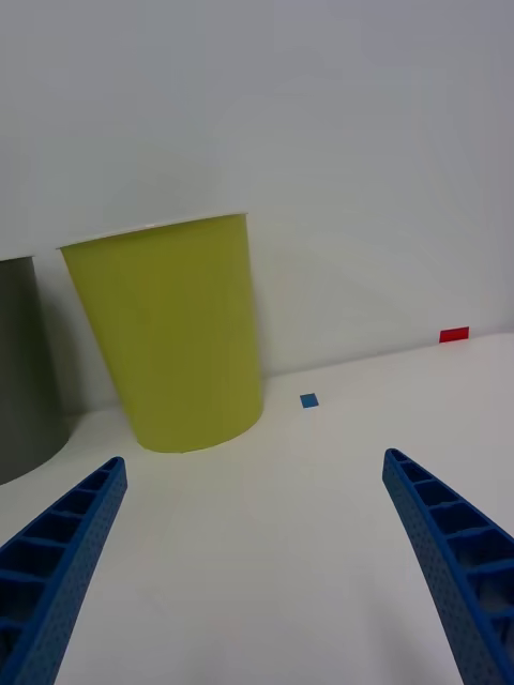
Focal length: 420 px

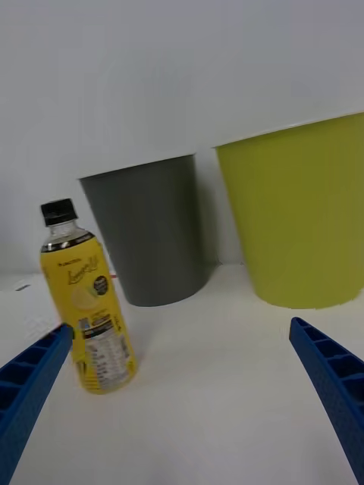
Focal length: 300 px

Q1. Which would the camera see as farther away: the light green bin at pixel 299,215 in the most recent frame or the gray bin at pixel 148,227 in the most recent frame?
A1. That would be the gray bin.

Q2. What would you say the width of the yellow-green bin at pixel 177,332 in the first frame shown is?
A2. The yellow-green bin at pixel 177,332 in the first frame shown: about 7 inches.

